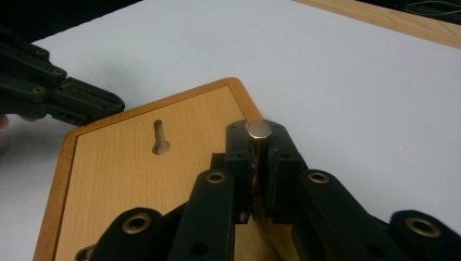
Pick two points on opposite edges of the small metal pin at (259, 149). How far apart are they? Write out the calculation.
Physical size ~ 2.0 cm
Endpoints: (259, 122), (259, 172)
Apparent size = 172 - 122 = 50 px
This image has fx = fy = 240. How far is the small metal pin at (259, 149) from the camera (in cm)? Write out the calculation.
Depth = focal length * physical size / apparent size = 240 * 2.0 / 50 = 9.6 cm
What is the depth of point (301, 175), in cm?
7.2
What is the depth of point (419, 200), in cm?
13.4
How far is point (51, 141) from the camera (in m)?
0.204
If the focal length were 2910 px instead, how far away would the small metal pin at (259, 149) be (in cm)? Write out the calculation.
Depth = focal length * physical size / apparent size = 2910 * 2.0 / 50 = 116.4 cm
